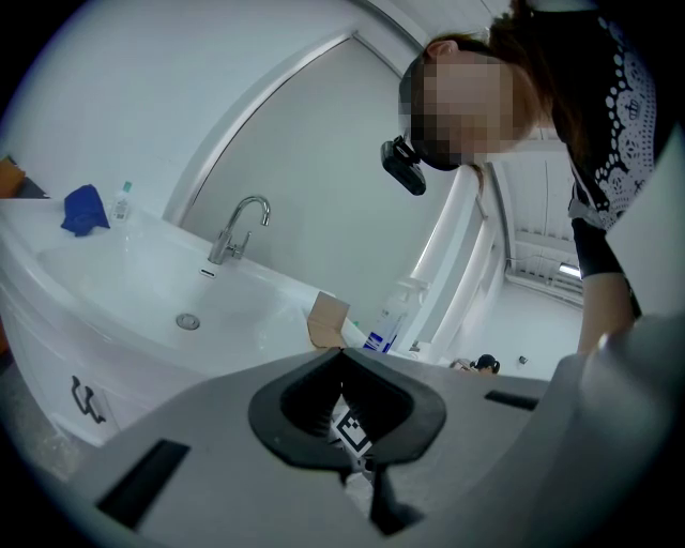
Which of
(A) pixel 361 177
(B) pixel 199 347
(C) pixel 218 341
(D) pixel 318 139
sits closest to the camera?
(B) pixel 199 347

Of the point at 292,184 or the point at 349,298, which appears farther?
the point at 349,298

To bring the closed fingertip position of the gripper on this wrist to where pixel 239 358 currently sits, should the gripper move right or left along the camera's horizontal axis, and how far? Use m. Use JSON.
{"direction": "left", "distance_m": 0.273}

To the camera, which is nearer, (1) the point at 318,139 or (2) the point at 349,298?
(1) the point at 318,139

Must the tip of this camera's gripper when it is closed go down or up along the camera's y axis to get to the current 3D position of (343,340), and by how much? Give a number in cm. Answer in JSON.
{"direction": "down", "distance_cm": 14.7}

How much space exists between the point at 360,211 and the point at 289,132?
0.579m

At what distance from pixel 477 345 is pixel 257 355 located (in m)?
3.958

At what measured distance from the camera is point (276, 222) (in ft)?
2.416

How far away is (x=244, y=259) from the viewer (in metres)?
0.550

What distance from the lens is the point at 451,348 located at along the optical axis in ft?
7.541

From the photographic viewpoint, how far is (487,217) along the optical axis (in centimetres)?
182.6

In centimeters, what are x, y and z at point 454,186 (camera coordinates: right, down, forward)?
(114.8, -87.2, 133.1)

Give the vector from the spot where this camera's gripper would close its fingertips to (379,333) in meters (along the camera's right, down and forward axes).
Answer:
(0.082, 0.089, 0.251)

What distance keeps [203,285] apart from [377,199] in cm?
99.8

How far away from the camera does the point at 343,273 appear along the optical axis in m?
1.008

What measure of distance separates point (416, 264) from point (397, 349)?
754 mm

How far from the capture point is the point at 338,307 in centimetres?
51.1

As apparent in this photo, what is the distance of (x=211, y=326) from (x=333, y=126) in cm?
106.4

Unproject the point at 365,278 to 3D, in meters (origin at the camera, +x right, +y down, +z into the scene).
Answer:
(0.169, 0.043, 1.107)

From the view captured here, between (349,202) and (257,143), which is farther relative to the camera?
(349,202)

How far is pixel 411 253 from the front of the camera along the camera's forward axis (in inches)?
50.04

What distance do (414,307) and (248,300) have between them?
475 mm

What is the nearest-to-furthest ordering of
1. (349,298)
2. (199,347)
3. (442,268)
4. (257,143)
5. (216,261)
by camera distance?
(199,347) → (216,261) → (257,143) → (349,298) → (442,268)

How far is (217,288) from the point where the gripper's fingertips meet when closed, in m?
0.489

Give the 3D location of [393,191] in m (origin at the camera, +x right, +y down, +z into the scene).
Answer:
(0.358, -0.560, 1.011)

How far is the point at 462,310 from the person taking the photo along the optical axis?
1.781m

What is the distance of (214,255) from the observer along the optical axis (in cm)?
44.9
